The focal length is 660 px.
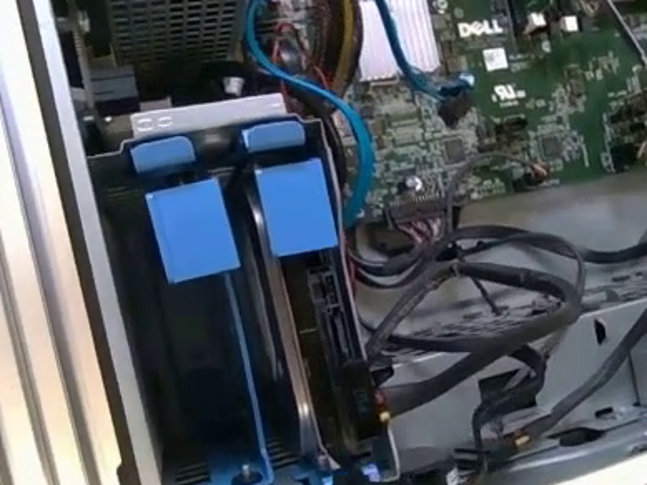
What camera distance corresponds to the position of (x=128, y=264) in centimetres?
31.5

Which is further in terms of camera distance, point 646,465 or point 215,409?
point 215,409

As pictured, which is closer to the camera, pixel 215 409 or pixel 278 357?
pixel 278 357

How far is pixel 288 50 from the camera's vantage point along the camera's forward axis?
30.7 centimetres

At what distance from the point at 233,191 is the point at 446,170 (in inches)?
6.95

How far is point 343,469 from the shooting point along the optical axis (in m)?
0.192

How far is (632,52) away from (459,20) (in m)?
0.111

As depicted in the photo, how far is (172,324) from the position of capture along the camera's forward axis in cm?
32.4

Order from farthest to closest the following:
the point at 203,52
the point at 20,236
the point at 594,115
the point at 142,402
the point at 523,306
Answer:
the point at 594,115
the point at 523,306
the point at 20,236
the point at 203,52
the point at 142,402

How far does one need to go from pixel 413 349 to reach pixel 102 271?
0.471 feet

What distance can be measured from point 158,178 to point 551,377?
0.179 m

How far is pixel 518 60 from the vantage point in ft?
1.225

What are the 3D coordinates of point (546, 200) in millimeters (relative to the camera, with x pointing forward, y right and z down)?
(382, 129, -24)

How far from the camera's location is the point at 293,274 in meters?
0.197

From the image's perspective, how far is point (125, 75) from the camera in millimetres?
204

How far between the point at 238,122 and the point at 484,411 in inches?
5.95

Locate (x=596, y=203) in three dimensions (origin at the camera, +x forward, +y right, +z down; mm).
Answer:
(389, 161, -23)

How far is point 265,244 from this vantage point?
0.648ft

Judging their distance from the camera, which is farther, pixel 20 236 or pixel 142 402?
pixel 20 236

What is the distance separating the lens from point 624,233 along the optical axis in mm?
391

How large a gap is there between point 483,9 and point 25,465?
337mm

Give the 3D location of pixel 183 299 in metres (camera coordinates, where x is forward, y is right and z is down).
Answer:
(0.327, -0.069, 0.029)

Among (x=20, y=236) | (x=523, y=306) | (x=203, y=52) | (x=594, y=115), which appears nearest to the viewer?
(x=203, y=52)
